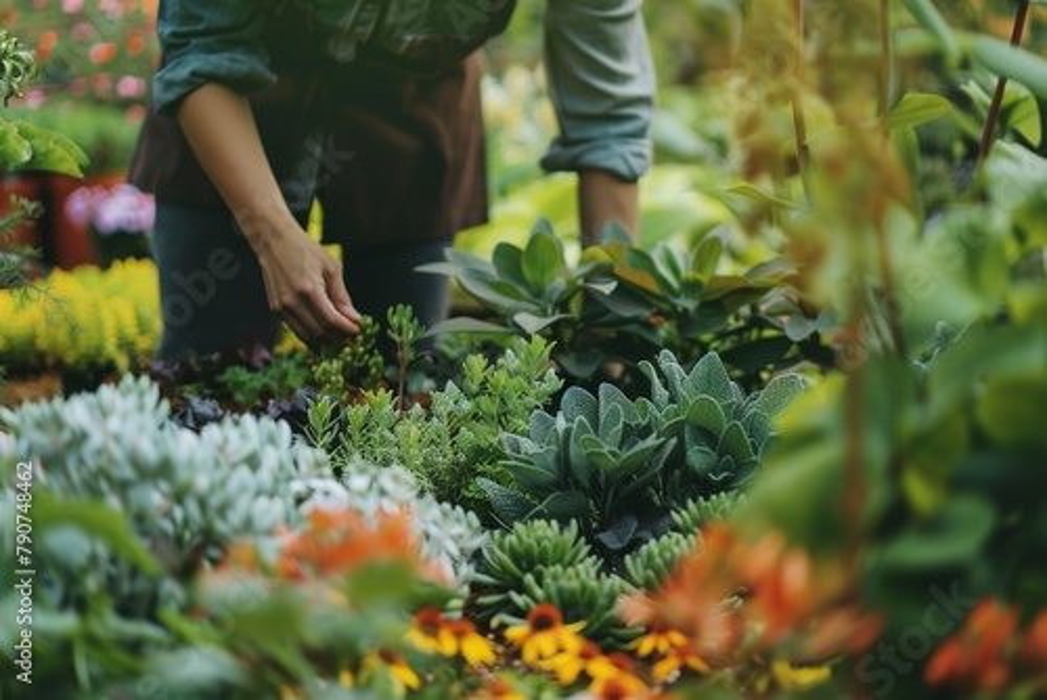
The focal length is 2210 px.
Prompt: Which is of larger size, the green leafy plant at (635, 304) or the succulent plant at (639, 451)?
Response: The green leafy plant.

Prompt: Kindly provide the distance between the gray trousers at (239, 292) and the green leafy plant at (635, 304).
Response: Approximately 0.54 m.

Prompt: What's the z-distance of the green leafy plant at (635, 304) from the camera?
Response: Approximately 2.64 m.

